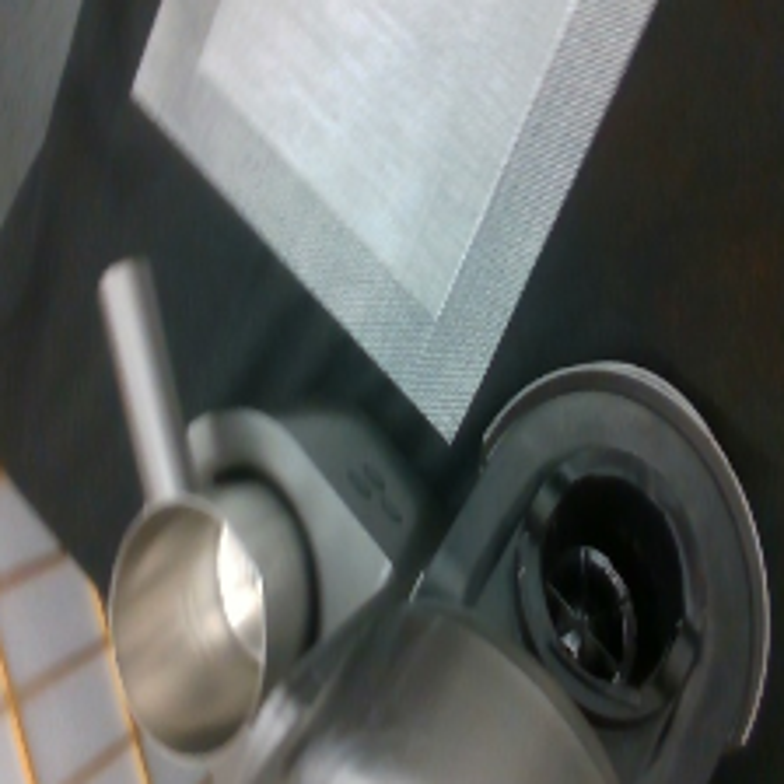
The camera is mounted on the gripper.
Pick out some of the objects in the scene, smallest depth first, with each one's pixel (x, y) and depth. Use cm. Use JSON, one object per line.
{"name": "metal cup with handle", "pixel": [211, 589], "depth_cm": 52.4}
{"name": "silver placemat", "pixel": [411, 162], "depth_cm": 58.7}

